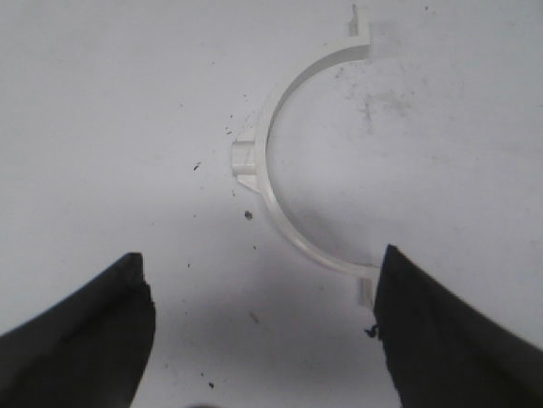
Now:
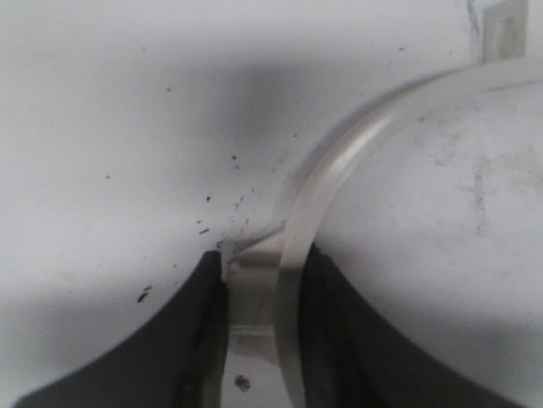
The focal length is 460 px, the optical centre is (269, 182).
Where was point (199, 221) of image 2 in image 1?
[226, 128]
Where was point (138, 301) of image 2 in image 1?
[194, 169]
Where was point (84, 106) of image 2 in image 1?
[170, 72]
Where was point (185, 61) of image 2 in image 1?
[220, 50]
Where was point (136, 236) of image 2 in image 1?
[194, 136]
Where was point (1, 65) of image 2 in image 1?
[130, 53]
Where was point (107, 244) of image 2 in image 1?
[178, 140]
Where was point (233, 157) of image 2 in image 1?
[244, 96]
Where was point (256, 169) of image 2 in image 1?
[255, 101]
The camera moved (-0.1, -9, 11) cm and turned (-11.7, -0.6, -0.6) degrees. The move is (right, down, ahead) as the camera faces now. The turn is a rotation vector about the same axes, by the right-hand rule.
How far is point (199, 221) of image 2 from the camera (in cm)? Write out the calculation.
Match in image 1: (226, 128)
Lens distortion: small
Without the rotation = (226, 128) rotated by (11.7, 0.6, 0.6) degrees = (230, 29)
Shift in y = 29 - 221 = -192 px
Pixels from centre = 29 - 182 = -153 px
Depth = (focal length * move down - pixels from centre * move ahead) / shift = (460 * (-9) - (-153) * 11) / (-192) = (-4140 - (-1683)) / (-192) = -2457 / (-192) = 12.8 cm
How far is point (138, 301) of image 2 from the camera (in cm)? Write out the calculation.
Match in image 1: (194, 169)
Lens distortion: small
Without the rotation = (194, 169) rotated by (11.7, 0.6, 0.6) degrees = (198, 72)
Shift in y = 72 - 301 = -229 px
Pixels from centre = 72 - 182 = -110 px
Depth = (focal length * move down - pixels from centre * move ahead) / shift = (460 * (-9) - (-110) * 11) / (-229) = (-4140 - (-1210)) / (-229) = -2930 / (-229) = 12.8 cm
